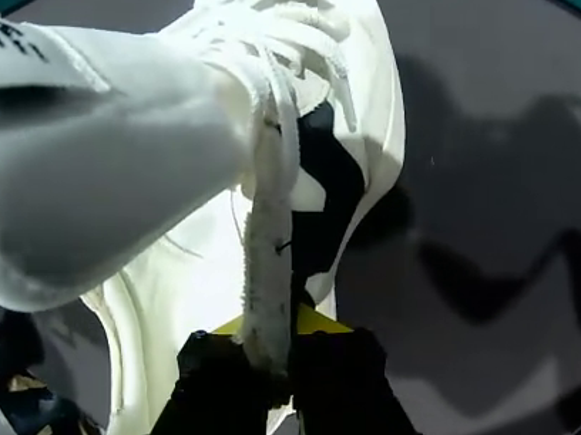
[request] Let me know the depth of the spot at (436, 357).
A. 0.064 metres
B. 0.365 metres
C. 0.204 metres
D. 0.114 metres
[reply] C
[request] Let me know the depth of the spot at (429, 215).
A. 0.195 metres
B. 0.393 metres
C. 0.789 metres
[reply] A
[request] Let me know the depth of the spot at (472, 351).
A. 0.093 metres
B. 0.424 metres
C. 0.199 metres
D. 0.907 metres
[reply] C
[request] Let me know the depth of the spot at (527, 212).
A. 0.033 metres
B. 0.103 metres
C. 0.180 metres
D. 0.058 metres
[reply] C
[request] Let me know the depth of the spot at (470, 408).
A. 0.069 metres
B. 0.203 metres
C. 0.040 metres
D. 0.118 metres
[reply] B
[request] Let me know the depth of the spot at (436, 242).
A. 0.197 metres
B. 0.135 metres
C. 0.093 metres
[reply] A
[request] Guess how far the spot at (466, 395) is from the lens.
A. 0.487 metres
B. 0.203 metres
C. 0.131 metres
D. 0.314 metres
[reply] B
